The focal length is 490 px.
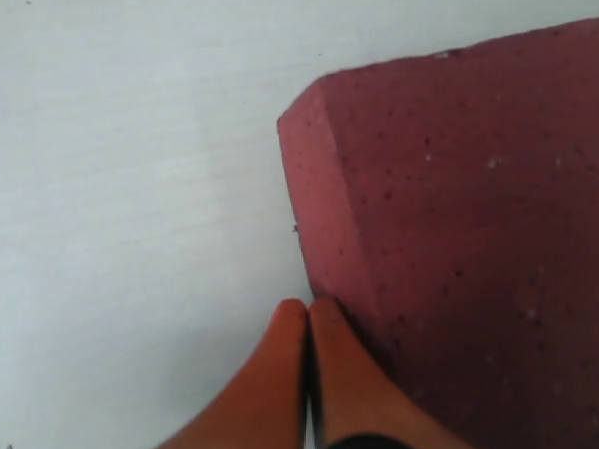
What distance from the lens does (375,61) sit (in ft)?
0.49

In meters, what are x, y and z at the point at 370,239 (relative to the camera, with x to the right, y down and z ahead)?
(0.014, 0.003, 0.099)

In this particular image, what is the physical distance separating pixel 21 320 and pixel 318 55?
111 millimetres

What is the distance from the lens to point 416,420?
0.228ft

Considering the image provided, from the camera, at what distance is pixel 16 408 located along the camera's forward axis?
133mm

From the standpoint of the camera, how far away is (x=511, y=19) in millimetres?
159

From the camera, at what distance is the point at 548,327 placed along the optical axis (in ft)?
0.33

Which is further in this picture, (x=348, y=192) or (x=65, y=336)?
(x=65, y=336)

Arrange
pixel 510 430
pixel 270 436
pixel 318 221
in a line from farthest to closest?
pixel 318 221
pixel 510 430
pixel 270 436

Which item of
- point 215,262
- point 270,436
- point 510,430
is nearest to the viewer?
point 270,436

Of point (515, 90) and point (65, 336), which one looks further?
point (65, 336)

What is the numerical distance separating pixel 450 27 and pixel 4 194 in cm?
13.9

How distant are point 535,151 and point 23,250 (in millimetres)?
129

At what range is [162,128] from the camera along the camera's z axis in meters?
0.14

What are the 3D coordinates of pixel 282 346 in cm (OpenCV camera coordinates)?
(-0.3, 2.3, 9.3)

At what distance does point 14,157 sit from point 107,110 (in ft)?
0.09

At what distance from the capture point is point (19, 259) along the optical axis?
0.435ft

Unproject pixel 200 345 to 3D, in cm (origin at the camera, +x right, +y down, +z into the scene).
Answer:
(-2.8, 3.4, 14.3)

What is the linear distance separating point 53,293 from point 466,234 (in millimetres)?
107

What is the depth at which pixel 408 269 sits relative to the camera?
0.325 ft

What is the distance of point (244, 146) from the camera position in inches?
5.65

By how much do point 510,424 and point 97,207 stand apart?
112 mm

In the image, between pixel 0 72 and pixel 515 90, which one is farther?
pixel 0 72
